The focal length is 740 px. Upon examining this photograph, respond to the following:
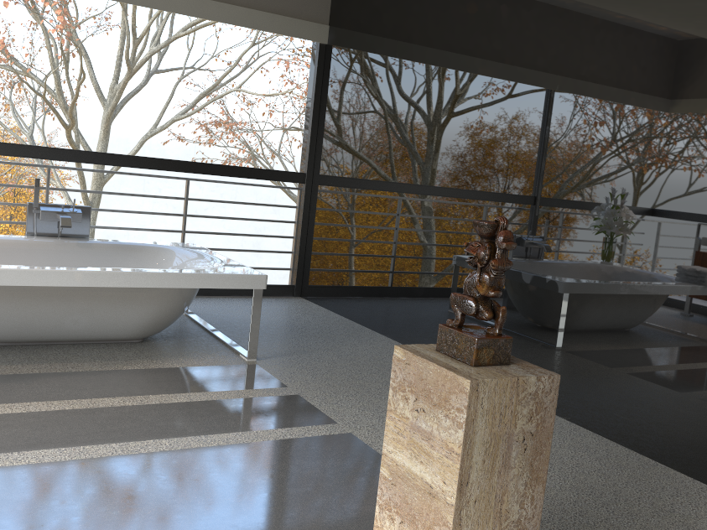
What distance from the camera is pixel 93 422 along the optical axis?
3.10 meters

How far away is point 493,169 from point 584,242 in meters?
0.83

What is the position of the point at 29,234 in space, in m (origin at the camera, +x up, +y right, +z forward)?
(0.20, -2.12, 4.87)

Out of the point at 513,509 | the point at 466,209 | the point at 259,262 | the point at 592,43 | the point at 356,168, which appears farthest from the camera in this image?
the point at 259,262

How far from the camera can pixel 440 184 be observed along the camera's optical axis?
480 centimetres

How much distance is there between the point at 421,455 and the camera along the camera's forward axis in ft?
6.16

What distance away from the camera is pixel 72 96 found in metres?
17.1

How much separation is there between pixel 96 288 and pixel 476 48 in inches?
104

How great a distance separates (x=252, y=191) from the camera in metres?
8.04

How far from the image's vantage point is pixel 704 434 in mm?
3154

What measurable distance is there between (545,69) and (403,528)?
9.38 ft

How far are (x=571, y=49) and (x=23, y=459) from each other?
3174mm

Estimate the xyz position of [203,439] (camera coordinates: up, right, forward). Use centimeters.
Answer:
(-71, -61, 305)

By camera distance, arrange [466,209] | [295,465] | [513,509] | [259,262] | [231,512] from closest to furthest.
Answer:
1. [513,509]
2. [231,512]
3. [295,465]
4. [466,209]
5. [259,262]

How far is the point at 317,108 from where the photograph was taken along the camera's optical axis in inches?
248

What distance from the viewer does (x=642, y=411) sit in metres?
3.42

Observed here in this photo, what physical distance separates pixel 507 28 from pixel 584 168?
3.49 ft

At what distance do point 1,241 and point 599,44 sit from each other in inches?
144

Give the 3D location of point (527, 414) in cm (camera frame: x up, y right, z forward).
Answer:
(-37, 42, 183)

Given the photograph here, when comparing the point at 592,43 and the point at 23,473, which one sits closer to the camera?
the point at 23,473

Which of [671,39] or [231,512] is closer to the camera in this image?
[231,512]

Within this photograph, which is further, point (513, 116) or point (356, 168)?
point (356, 168)

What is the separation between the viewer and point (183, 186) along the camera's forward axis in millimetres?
7544
